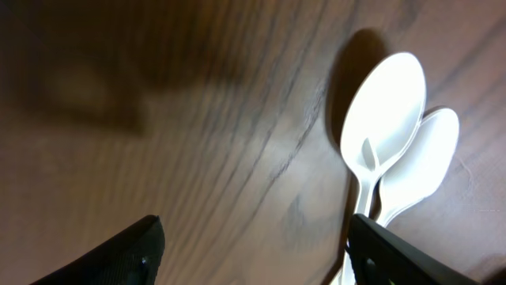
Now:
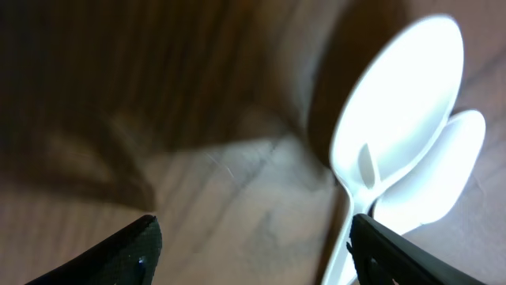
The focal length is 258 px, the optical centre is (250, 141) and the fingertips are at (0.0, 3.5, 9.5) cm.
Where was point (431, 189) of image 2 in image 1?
[421, 170]
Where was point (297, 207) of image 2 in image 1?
[319, 189]
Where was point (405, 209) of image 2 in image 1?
[405, 185]
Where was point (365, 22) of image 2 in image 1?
[357, 57]
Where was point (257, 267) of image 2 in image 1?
[290, 245]
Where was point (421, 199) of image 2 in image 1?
[415, 179]
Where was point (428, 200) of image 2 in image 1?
[420, 179]
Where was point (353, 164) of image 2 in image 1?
[358, 153]
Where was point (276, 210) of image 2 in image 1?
[303, 192]
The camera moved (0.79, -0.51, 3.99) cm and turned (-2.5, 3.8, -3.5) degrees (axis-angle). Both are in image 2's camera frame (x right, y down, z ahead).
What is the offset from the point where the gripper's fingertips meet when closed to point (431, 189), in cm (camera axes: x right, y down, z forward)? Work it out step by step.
Same point in image 1: (421, 170)
Lens distortion: small
Without the rotation = (421, 170) rotated by (2.5, -3.8, 3.5) degrees = (395, 167)
Parallax in x = 395 - 431 = -36 px
Pixels from centre = 395 - 250 = 145 px
Depth = (focal length * move right - pixels from centre * move ahead) / parallax = (258 * 0.79 - 145 * 3.99) / (-36) = (203.82 - 578.55) / (-36) = -374.73 / (-36) = 10.4 cm
Right of the camera = (x - centre x) * depth / focal length = (431 - 250) * 10.4 / 258 = 7.3 cm
Down from the camera = (y - centre y) * depth / focal length = (189 - 141) * 10.4 / 258 = 1.9 cm
Offset = (right, down, depth) - fingertips = (7.3, 1.9, 10.4) - (0.0, 3.5, 9.5) = (7.3, -1.6, 0.9) cm
Between the fingers? no
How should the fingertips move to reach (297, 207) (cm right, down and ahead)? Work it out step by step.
Same point in image 1: (319, 189)
Lens distortion: small
Without the rotation = (319, 189) rotated by (2.5, -3.8, 3.5) degrees = (298, 180)
Parallax in y = 180 - 207 = -27 px
Pixels from centre = 180 - 141 = 39 px
Depth = (focal length * move down - pixels from centre * move ahead) / parallax = (258 * (-0.51) - 39 * 3.99) / (-27) = (-131.58 - 155.61) / (-27) = -287.19 / (-27) = 10.6 cm
Right of the camera = (x - centre x) * depth / focal length = (297 - 250) * 10.6 / 258 = 1.9 cm
Down from the camera = (y - centre y) * depth / focal length = (207 - 141) * 10.6 / 258 = 2.7 cm
Offset = (right, down, depth) - fingertips = (1.9, 2.7, 10.6) - (0.0, 3.5, 9.5) = (1.9, -0.8, 1.1) cm
Between the fingers? maybe
